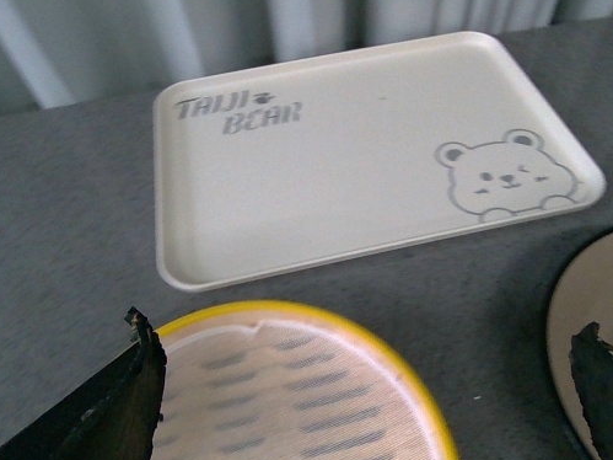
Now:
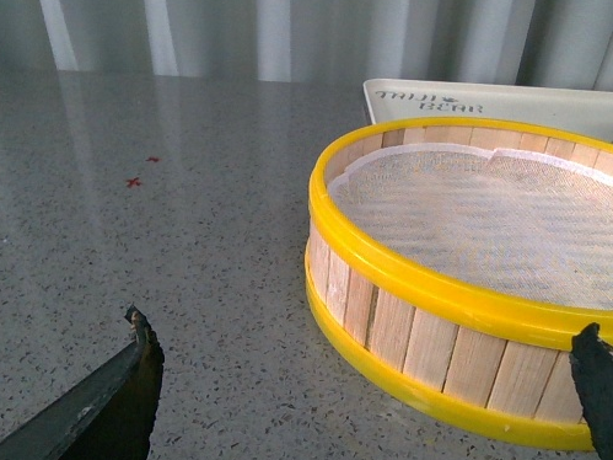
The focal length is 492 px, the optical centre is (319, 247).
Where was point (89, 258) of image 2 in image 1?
out of view
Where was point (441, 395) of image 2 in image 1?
out of view
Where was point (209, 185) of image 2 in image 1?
out of view
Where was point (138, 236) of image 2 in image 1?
out of view
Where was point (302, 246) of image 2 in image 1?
out of view
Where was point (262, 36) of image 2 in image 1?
[16, 61]
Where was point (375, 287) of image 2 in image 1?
out of view
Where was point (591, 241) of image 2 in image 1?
out of view
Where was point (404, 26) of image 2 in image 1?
[186, 16]
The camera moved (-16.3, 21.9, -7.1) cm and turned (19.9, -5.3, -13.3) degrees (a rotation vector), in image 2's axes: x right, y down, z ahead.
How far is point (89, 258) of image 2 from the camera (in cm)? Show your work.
In image 1: out of view, so can't triangulate
Estimated depth ~ 29.9 cm
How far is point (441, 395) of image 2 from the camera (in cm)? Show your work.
In image 1: out of view, so can't triangulate
Estimated depth ~ 20.4 cm
